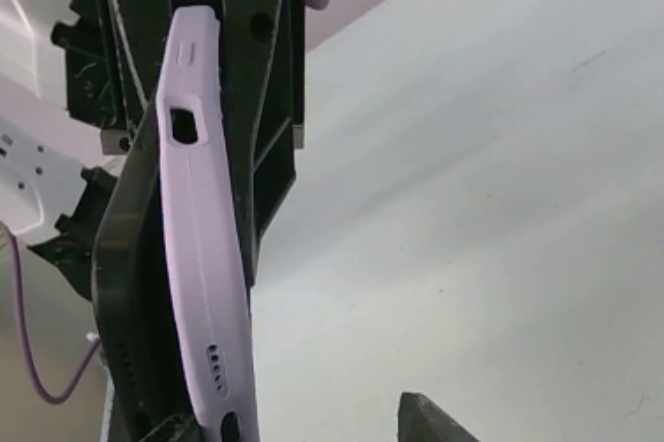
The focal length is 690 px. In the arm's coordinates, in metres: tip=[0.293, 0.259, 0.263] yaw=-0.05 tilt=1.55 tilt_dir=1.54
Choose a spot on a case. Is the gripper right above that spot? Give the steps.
Case: pixel (205, 249)
Spot straight below the gripper: (308, 402)
Gap right in the picture ~ 0.001 m
Gap up in the picture ~ 0.015 m
Picture right, in the arm's axes = (cos(yaw), sin(yaw)) = (cos(-0.05), sin(-0.05)) = (0.999, -0.050)
Picture up, in the arm's axes = (-sin(yaw), cos(yaw)) = (0.050, 0.999)
Move = gap right * picture right + gap up * picture up = 0.001 * (0.999, -0.050) + 0.015 * (0.050, 0.999) = (0.002, 0.015) m
Goal = tip + move = (0.293, 0.259) + (0.002, 0.015) = (0.295, 0.274) m
Distance to move = sqrt(0.002**2 + 0.015**2) = 0.015 m
Lined up (within 0.02 m)? 0.015 < 0.02, so yes
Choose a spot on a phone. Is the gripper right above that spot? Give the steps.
Phone: pixel (118, 312)
Spot straight below the gripper: (308, 402)
Gap right in the picture ~ -0.020 m
Gap up in the picture ~ 0.009 m
Picture right, in the arm's axes = (cos(yaw), sin(yaw)) = (cos(-0.05), sin(-0.05)) = (0.999, -0.050)
Picture up, in the arm's axes = (-sin(yaw), cos(yaw)) = (0.050, 0.999)
Move = gap right * picture right + gap up * picture up = -0.020 * (0.999, -0.050) + 0.009 * (0.050, 0.999) = (-0.020, 0.010) m
Goal = tip + move = (0.293, 0.259) + (-0.020, 0.010) = (0.273, 0.269) m
Distance to move = sqrt((-0.020)**2 + 0.010**2) = 0.022 m
Lined up (within 0.02 m)? 0.022 >= 0.02, so no
